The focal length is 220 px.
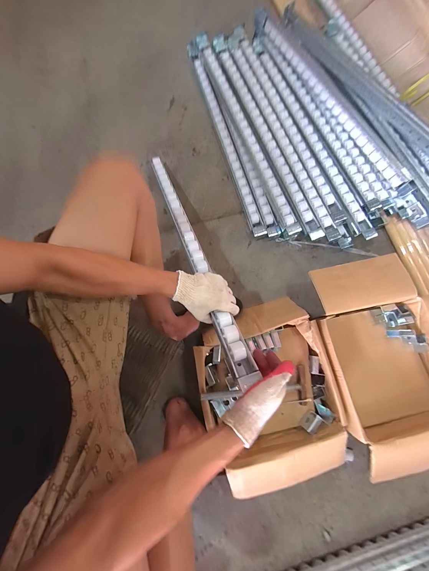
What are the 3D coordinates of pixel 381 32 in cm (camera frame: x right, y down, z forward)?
(82.4, -125.0, 110.9)

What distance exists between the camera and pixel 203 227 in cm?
80.3

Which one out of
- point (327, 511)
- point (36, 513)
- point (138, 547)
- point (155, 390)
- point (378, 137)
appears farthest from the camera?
point (378, 137)

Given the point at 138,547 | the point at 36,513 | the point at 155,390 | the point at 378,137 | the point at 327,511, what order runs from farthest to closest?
1. the point at 378,137
2. the point at 327,511
3. the point at 155,390
4. the point at 36,513
5. the point at 138,547

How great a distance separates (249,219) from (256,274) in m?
0.19

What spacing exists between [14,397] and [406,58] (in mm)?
1694

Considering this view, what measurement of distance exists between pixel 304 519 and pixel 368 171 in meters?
1.09

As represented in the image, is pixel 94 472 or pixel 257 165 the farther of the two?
pixel 257 165

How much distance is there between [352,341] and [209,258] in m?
0.51

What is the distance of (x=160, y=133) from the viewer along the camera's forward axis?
910 mm

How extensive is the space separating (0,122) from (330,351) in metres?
1.69

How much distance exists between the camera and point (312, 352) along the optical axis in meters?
0.66

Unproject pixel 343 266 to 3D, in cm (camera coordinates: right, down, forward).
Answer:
(37.7, -5.6, 65.8)

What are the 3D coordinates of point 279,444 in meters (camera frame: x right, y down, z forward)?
(0.162, 0.400, 0.564)

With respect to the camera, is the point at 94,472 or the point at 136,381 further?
the point at 136,381

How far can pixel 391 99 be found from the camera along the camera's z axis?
0.80m

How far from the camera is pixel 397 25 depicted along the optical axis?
1099mm

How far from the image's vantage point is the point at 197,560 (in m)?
0.59

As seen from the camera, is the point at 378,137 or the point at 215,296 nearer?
the point at 215,296

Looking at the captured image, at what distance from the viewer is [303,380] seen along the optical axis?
628mm

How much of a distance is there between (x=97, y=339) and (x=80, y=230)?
20.3 cm

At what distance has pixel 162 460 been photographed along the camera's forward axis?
32.6cm

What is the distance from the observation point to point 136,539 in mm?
263
